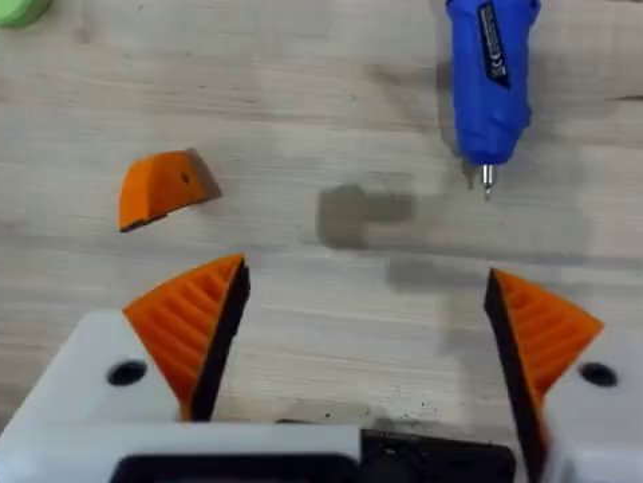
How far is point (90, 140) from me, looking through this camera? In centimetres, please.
Approximately 38.6 centimetres.
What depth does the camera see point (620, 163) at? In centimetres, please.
Approximately 32.7 centimetres.
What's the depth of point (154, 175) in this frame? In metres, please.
Approximately 0.324 metres.
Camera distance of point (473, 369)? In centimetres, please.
Approximately 38.3 centimetres.
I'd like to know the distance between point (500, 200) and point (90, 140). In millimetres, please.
Approximately 312 millimetres.
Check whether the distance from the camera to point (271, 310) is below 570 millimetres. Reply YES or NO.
YES.
